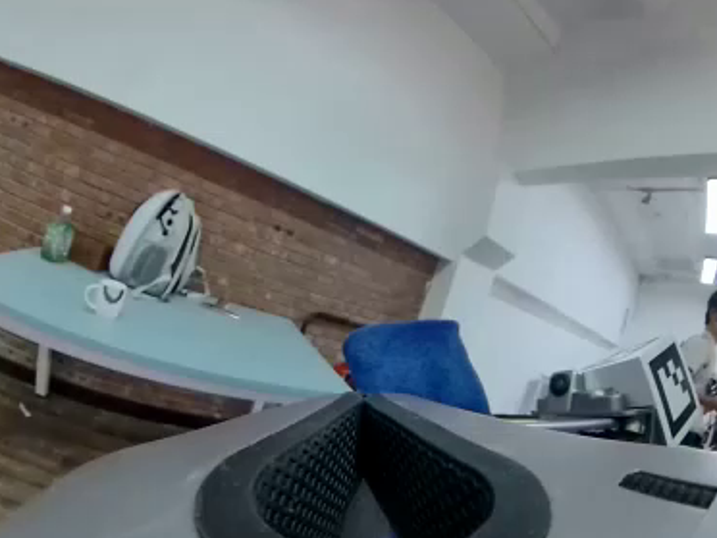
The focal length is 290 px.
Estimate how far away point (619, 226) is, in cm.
334.9
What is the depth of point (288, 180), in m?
1.376
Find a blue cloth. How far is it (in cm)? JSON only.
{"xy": [394, 359], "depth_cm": 15.5}
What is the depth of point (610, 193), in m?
2.905
